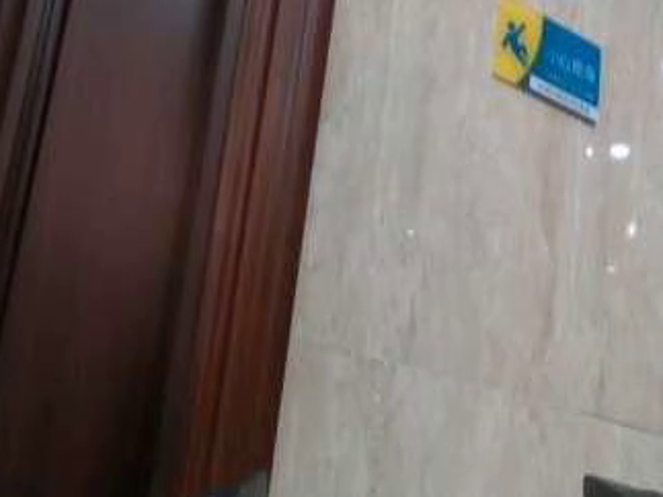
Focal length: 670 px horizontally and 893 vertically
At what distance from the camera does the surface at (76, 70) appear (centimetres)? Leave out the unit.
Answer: 56
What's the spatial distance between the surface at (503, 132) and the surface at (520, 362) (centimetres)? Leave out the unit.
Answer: 15
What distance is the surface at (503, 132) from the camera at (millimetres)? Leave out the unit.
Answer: 583
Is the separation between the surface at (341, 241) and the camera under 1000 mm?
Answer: Yes
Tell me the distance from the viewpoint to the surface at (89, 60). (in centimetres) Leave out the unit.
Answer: 57
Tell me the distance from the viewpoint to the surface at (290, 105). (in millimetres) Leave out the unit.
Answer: 505
